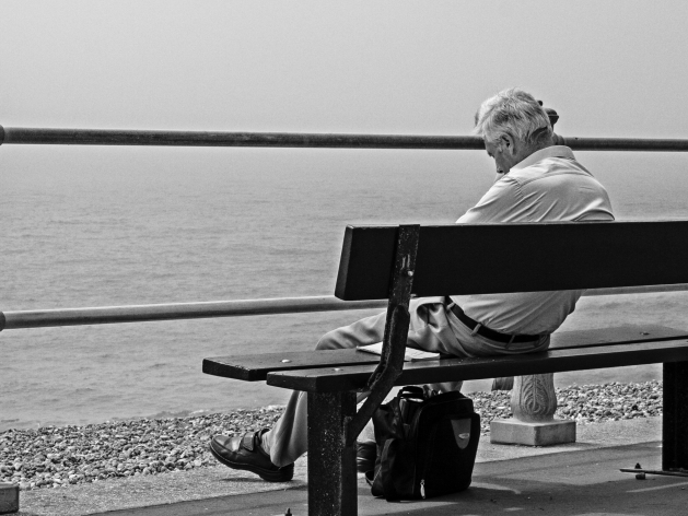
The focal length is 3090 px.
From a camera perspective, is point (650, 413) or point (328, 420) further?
point (650, 413)

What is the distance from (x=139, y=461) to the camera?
50.5 feet

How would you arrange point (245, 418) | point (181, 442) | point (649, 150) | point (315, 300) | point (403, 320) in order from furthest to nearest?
point (245, 418) > point (181, 442) > point (649, 150) > point (315, 300) > point (403, 320)

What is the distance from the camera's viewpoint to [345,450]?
29.2ft

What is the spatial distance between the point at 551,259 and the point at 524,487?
1.24 meters

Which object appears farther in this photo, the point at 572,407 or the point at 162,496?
the point at 572,407

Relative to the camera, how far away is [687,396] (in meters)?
10.7

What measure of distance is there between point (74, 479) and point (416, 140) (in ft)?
8.76

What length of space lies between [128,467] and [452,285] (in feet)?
18.7

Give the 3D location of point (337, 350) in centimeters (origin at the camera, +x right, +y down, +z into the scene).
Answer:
(-2, 29, 975)

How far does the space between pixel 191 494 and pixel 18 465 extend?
588 cm

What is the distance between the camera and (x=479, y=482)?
1042cm

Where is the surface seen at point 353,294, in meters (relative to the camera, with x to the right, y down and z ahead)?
(0.03, 0.10, 8.49)

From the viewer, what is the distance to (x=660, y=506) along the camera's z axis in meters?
9.50

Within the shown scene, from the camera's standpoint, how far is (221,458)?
34.1ft

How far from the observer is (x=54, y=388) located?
41488mm

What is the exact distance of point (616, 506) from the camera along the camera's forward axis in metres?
9.51

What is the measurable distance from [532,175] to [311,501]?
149 centimetres

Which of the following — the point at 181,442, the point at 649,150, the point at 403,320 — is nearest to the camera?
the point at 403,320

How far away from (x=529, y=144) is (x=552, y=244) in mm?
901

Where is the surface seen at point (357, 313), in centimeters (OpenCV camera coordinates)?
(15, 65, 3621)

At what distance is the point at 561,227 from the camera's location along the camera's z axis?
9235mm

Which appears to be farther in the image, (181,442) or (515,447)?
(181,442)
